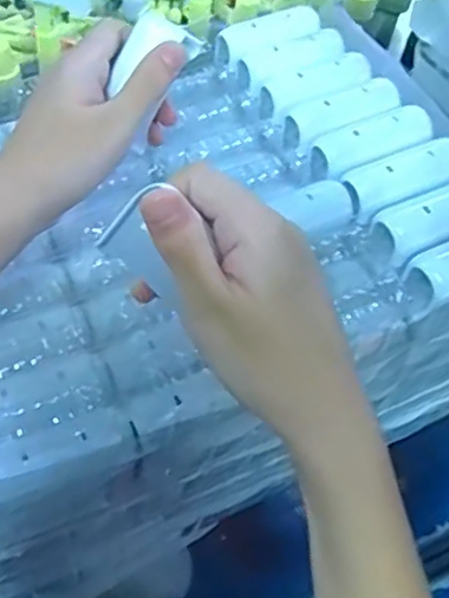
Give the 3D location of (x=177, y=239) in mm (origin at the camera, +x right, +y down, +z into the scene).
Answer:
(-18, -23, 267)

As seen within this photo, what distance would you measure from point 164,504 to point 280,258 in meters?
0.173

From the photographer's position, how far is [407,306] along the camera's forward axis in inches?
14.62

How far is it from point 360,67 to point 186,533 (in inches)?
12.39

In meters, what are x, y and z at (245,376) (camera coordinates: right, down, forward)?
(0.008, 0.030, 0.291)

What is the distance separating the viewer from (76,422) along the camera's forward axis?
0.333 m

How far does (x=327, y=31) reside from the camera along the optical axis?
0.471 metres

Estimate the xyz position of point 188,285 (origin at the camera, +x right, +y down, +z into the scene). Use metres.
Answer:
(-0.014, -0.006, 0.276)

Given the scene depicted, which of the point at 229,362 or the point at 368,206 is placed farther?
the point at 368,206

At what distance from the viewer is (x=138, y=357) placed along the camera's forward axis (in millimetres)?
356

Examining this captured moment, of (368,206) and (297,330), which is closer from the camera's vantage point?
(297,330)

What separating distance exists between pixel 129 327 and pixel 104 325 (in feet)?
0.043

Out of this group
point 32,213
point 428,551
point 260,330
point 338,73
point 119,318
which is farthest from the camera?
point 428,551

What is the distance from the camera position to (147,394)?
347 millimetres

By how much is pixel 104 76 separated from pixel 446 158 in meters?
0.204

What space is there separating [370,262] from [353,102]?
0.387 ft

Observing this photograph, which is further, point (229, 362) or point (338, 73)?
point (338, 73)

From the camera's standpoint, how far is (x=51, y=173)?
325 millimetres

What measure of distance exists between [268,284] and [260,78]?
21.5 centimetres

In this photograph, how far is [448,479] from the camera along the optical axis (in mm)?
1270

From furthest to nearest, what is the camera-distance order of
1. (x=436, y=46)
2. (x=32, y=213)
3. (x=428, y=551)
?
(x=428, y=551) > (x=436, y=46) > (x=32, y=213)

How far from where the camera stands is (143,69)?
0.339 m

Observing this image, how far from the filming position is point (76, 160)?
12.95 inches
